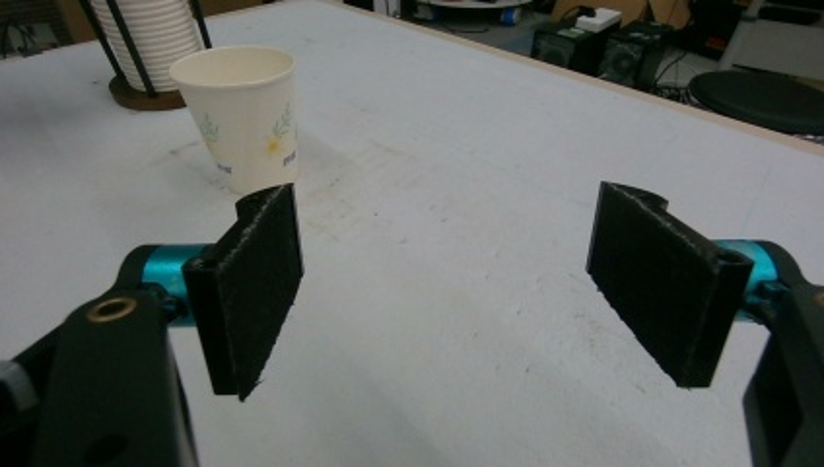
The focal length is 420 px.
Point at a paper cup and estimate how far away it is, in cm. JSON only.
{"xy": [243, 143], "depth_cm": 26.2}
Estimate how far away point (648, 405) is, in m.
0.183
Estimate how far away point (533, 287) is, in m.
0.232
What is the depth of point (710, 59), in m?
2.119
